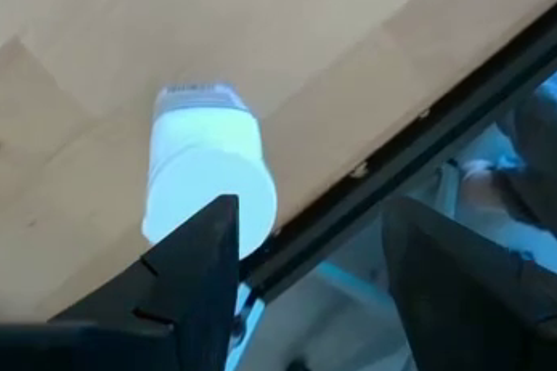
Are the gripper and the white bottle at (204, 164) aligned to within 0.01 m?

no

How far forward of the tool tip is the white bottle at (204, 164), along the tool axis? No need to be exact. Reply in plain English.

The along-axis distance from the fingertips to the white bottle at (204, 164) works out to 0.04 m.

